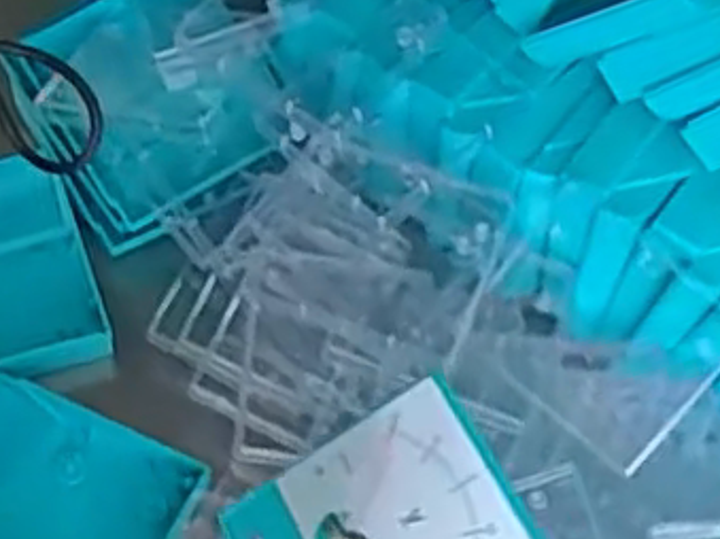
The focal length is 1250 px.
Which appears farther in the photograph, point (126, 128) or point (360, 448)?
point (126, 128)

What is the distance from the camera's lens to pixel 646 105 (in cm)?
56.1

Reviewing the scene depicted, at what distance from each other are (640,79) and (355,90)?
12.7cm

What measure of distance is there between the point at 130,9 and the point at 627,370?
30.0cm

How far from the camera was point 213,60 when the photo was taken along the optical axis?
58.6 cm

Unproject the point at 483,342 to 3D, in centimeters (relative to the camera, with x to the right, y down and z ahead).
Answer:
(5.8, 3.5, 60.2)

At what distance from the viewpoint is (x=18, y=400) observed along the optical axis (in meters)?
0.58

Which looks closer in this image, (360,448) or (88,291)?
(360,448)

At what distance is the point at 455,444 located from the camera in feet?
1.65

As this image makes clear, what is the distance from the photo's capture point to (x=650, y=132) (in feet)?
1.85

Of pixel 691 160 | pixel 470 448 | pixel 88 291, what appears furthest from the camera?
pixel 88 291

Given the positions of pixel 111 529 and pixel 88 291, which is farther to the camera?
pixel 88 291

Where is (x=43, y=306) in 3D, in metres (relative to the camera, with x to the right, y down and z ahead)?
(-0.156, 0.018, 0.611)

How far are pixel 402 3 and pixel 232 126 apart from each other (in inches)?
3.87

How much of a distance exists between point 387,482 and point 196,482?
0.10 meters

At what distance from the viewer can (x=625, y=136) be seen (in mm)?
568

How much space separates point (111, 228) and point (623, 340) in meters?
0.25

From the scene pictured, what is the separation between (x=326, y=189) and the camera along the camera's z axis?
584 mm

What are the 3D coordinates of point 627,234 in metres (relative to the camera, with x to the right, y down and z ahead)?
(0.117, -0.016, 0.556)

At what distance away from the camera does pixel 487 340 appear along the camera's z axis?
0.60 m

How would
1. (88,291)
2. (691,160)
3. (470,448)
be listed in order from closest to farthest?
(470,448), (691,160), (88,291)

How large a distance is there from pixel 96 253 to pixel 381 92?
0.18 m

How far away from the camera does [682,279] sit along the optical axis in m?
0.54
